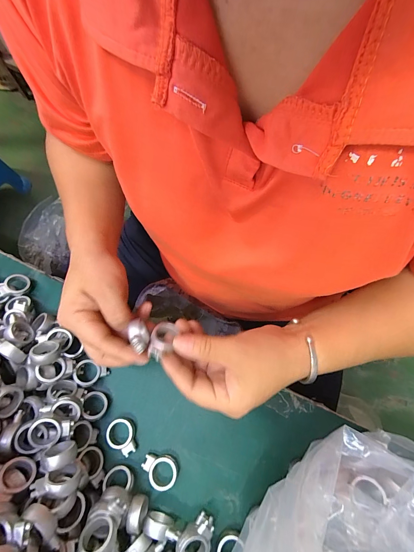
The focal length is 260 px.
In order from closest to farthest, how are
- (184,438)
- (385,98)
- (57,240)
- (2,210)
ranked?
1. (385,98)
2. (184,438)
3. (57,240)
4. (2,210)

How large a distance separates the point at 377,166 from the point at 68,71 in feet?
0.656

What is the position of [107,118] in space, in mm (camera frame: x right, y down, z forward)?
(-71, -112, 186)

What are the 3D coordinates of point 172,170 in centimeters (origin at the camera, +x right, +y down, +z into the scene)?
(-2.7, -8.3, 20.6)

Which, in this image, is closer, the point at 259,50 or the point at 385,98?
the point at 385,98

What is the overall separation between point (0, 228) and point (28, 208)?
0.172 metres

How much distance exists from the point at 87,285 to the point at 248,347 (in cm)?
14.5

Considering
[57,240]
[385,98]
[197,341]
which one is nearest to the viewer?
[385,98]

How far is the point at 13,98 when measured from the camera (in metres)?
1.327

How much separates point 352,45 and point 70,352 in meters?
0.321

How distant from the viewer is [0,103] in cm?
129.6

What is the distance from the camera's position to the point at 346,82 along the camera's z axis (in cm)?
10.6

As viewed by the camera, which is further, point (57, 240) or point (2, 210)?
point (2, 210)

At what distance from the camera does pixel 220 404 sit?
20.9cm

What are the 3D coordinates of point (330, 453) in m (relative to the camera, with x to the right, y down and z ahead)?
(0.088, 0.125, 0.186)

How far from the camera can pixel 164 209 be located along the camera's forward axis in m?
0.238

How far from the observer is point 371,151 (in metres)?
0.124

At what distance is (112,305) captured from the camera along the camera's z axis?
0.228m

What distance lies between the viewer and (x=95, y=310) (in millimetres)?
234

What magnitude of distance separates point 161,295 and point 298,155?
361 mm

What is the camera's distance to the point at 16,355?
0.252m

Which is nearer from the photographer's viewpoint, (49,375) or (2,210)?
(49,375)

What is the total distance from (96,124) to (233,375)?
8.69 inches
